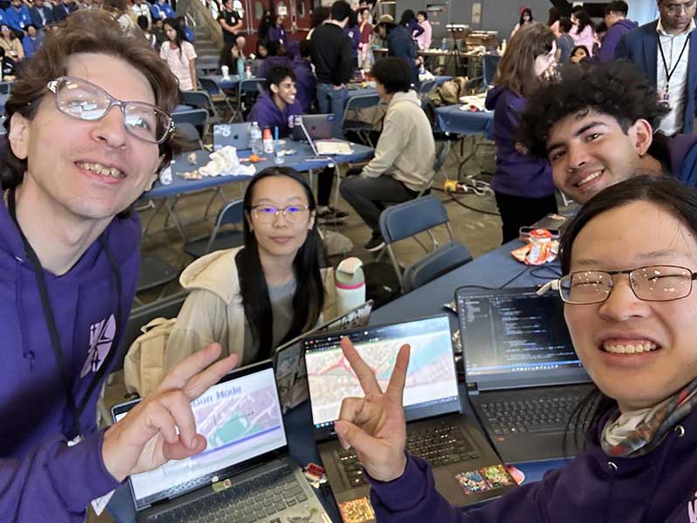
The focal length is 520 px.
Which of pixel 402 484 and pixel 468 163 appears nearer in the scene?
pixel 402 484

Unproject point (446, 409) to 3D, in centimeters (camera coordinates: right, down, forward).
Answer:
(28, 42, 150)

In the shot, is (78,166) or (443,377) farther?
(443,377)

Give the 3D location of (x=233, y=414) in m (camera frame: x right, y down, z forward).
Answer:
(-0.28, 0.37, 1.27)

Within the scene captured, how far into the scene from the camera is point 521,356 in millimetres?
1635

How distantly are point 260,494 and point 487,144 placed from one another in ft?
22.3

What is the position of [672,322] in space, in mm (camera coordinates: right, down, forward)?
(542, 101, 876)

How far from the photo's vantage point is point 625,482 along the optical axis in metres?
0.90

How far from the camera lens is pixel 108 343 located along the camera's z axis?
1.44 metres

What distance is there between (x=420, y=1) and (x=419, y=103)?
40.4 feet

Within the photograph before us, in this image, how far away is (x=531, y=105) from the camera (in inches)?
76.5

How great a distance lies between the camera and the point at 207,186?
11.8 feet

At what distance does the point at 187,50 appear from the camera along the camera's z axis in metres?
7.82

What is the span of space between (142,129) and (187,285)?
2.29ft

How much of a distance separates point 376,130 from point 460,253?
4203 millimetres

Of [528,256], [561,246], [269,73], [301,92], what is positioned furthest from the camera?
[301,92]

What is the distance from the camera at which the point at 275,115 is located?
4835mm

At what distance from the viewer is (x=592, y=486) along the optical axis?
0.96 meters

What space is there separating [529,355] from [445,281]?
0.64 m

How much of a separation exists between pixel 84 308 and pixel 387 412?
31.8 inches

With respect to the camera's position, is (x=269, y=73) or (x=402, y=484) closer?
(x=402, y=484)

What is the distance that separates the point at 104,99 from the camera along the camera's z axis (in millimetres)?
1162

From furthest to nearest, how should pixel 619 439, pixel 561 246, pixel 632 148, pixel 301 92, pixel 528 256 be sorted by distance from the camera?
pixel 301 92 → pixel 528 256 → pixel 632 148 → pixel 561 246 → pixel 619 439
